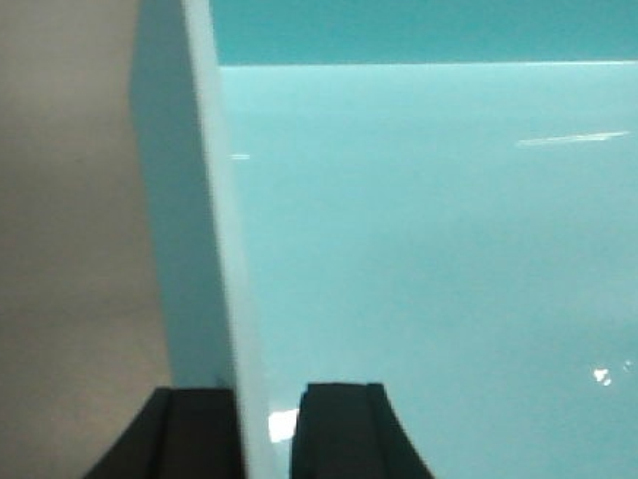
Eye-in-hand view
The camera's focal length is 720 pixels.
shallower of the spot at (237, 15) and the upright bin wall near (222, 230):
The upright bin wall near (222, 230)
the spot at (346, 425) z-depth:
94 millimeters
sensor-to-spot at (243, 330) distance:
99 millimeters
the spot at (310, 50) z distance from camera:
226 millimeters
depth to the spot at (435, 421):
216 millimeters
